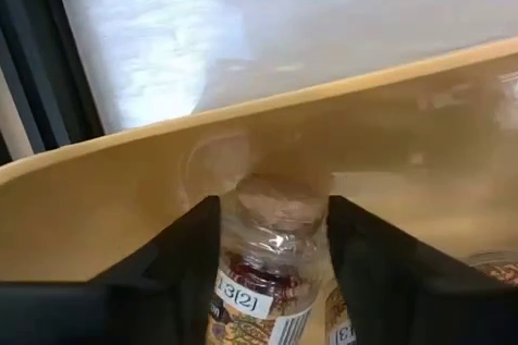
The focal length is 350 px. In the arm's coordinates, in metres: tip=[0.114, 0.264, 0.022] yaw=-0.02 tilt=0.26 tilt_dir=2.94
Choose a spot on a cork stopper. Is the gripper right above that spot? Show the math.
Cork stopper: at (282, 202)
Where the gripper would land: (277, 213)
Error right in the image ≈ 0.002 m
Error up in the image ≈ 0.005 m
Image right, in the arm's axes = (cos(yaw), sin(yaw)) = (cos(-0.02), sin(-0.02)) = (1.000, -0.020)
Image up, in the arm's axes = (-sin(yaw), cos(yaw)) = (0.020, 1.000)
Move = error right × image right + error up × image up = 0.002 × (1.000, -0.020) + 0.005 × (0.020, 1.000) = (0.002, 0.005) m
Goal = tip + move = (0.114, 0.264) + (0.002, 0.005) = (0.116, 0.269) m
Distance to move = √(0.002² + 0.005²) = 0.005 m
Lined up (within 0.02 m)? 0.005 < 0.02, so yes
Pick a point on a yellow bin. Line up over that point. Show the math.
Yellow bin: at (446, 137)
Where the gripper would land: (277, 213)
Error right in the image ≈ 0.051 m
Error up in the image ≈ 0.021 m
Image right, in the arm's axes = (cos(yaw), sin(yaw)) = (cos(-0.02), sin(-0.02)) = (1.000, -0.020)
Image up, in the arm's axes = (-sin(yaw), cos(yaw)) = (0.020, 1.000)
Move = error right × image right + error up × image up = 0.051 × (1.000, -0.020) + 0.021 × (0.020, 1.000) = (0.051, 0.020) m
Goal = tip + move = (0.114, 0.264) + (0.051, 0.020) = (0.165, 0.284) m
Distance to move = √(0.051² + 0.020²) = 0.055 m
Lined up to begin with (within 0.02 m)? 0.055 ≥ 0.02, so no
